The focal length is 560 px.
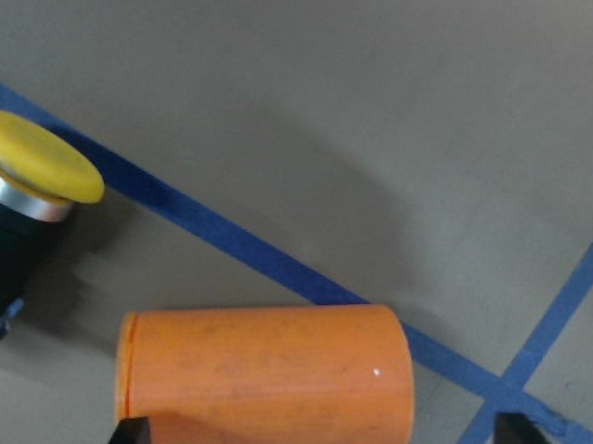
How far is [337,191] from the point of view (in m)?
0.189

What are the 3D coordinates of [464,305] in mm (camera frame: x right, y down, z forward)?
(60, 30, 203)

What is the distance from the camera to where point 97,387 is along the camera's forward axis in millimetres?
185

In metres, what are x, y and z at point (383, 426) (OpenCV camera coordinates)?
(0.024, 0.057, 0.158)

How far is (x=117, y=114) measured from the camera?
174 millimetres

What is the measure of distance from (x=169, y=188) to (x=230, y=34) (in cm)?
5.3

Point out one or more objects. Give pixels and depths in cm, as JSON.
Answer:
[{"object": "loose orange cylinder", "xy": [263, 381], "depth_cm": 15.0}]

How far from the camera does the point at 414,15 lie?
0.185 metres

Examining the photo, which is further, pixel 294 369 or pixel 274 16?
pixel 274 16

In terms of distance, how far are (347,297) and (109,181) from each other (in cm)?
8.9

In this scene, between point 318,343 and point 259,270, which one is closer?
point 318,343

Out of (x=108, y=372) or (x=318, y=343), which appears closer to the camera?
(x=318, y=343)

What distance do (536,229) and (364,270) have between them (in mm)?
64

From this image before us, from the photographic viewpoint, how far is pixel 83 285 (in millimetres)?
180

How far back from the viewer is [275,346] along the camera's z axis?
0.155 meters

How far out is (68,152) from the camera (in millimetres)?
157

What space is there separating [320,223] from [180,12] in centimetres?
8.1

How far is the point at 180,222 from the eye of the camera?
0.598ft
